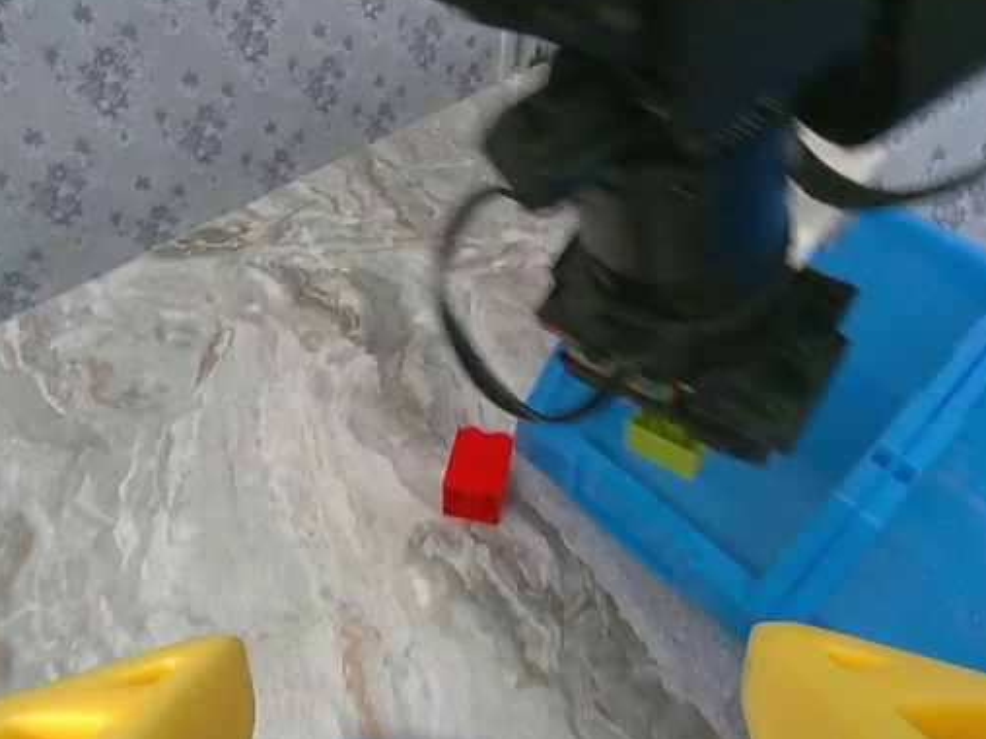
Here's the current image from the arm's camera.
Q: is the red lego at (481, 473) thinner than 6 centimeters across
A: yes
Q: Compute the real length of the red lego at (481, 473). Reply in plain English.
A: The longest side of the red lego at (481, 473) is approximately 4.9 centimeters.
